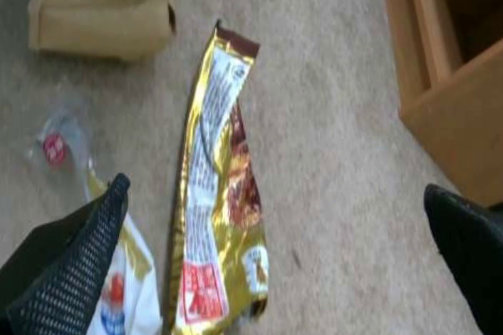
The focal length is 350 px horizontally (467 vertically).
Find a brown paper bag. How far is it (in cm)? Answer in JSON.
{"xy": [99, 1], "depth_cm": 21.1}
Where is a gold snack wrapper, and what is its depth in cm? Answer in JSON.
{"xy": [219, 194], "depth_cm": 27.3}
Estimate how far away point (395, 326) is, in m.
0.398
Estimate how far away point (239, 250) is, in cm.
25.1
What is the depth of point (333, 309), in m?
0.338
